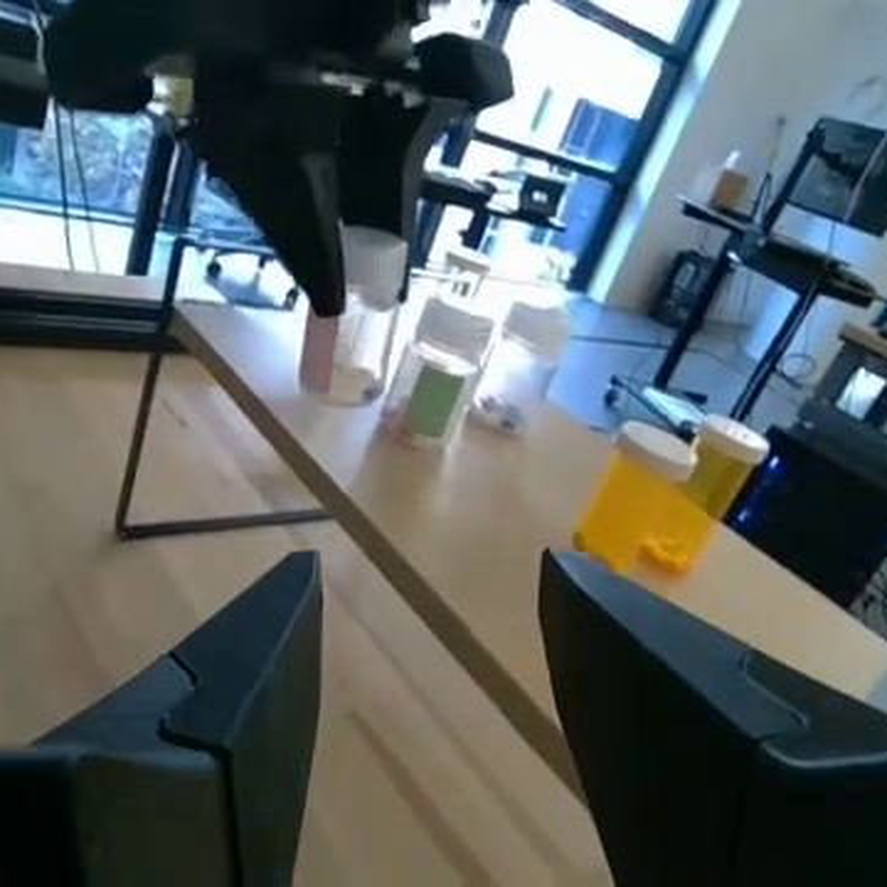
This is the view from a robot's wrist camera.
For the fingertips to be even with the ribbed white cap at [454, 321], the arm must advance 23.0 cm.
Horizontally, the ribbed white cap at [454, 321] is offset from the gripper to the right.
